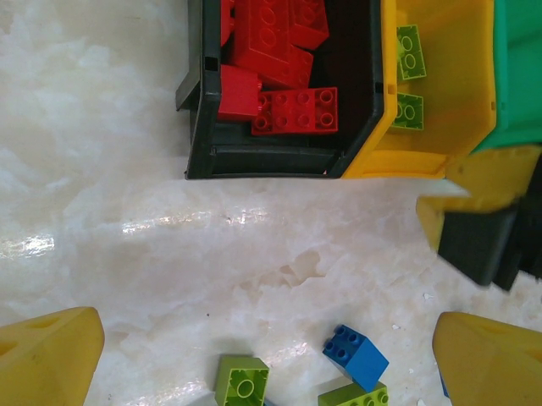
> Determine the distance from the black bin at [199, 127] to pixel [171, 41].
approx 9.7 centimeters
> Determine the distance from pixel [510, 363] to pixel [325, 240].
approx 22.9 centimeters
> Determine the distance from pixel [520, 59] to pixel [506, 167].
approx 19.1 centimeters
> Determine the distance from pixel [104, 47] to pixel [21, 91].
approx 5.8 centimeters
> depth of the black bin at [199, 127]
I'd say 18.3 centimeters.
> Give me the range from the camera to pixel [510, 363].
6.6 centimeters or so.
